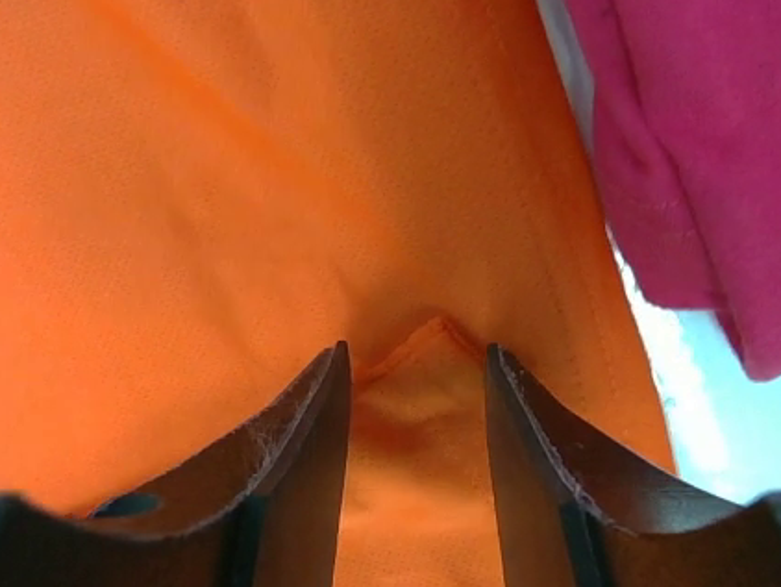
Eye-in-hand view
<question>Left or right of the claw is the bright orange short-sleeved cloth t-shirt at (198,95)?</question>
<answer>left</answer>
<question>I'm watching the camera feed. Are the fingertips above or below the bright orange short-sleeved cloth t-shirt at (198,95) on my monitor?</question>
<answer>below</answer>
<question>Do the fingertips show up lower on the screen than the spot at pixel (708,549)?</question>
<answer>no</answer>
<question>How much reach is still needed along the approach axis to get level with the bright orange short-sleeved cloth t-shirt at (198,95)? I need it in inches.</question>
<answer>1.6 inches</answer>
